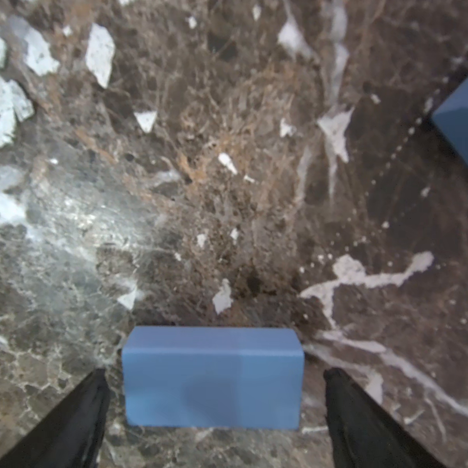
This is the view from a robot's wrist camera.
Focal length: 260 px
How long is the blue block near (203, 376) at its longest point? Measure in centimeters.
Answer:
about 6.0 centimeters
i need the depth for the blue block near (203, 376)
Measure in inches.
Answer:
about 3.4 inches
